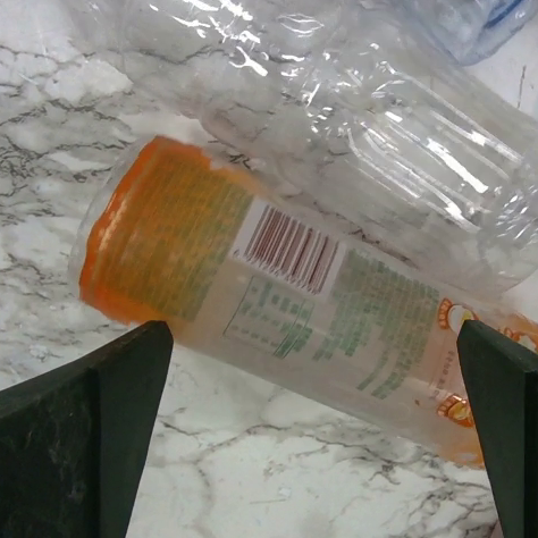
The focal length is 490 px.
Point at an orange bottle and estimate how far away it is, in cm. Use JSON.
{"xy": [278, 296], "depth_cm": 14.9}
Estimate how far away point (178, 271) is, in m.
0.141
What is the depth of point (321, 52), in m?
0.192
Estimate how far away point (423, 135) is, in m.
0.204
